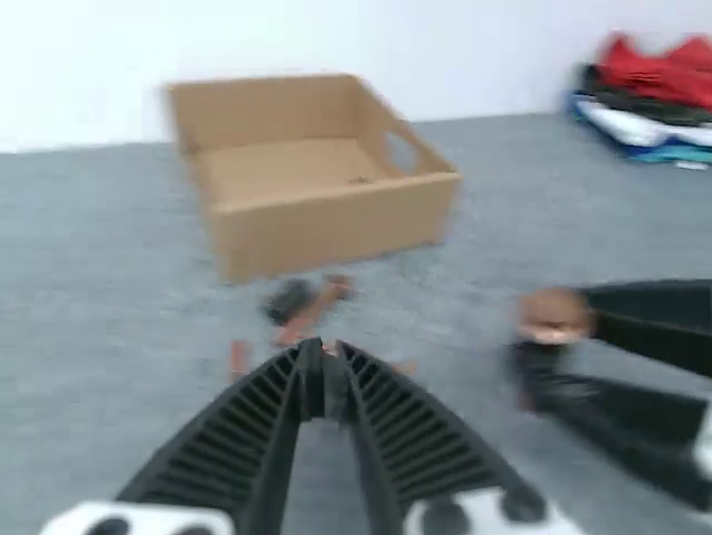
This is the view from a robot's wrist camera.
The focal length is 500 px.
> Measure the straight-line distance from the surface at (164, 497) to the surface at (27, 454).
about 23.5 cm
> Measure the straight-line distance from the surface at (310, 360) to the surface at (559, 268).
about 36.7 cm
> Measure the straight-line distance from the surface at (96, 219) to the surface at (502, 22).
about 46.6 cm
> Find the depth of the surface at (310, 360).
about 11.5 cm
